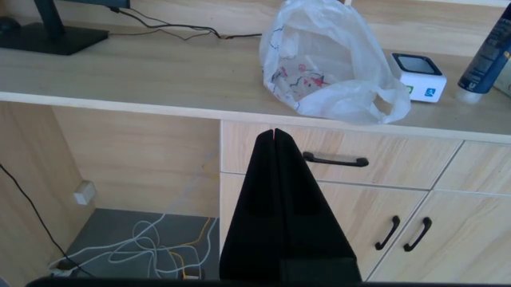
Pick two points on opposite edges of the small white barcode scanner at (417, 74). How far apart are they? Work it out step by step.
Real size ≈ 13.3 cm
Edges: (400, 53), (438, 100)
Size in pixels = √((438 - 400)² + (100 - 53)²) = 60 px
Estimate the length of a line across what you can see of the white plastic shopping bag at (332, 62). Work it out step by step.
Real size ≈ 25.8 cm
Edges: (260, 62), (387, 62)
Size in pixels = 387 - 260 = 127 px
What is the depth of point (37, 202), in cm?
101.5
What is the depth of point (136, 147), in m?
1.16
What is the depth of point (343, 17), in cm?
56.2
